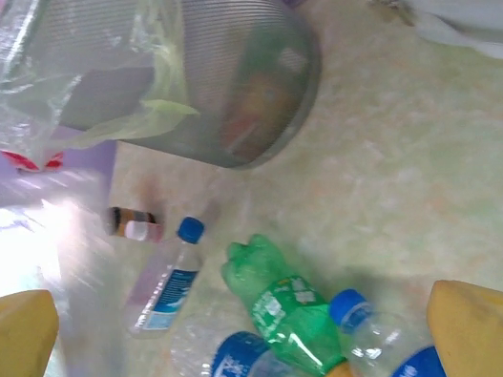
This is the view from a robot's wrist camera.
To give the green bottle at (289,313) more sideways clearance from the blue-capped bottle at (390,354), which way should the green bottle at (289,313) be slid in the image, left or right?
left

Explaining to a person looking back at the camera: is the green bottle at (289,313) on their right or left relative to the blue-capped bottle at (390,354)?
right

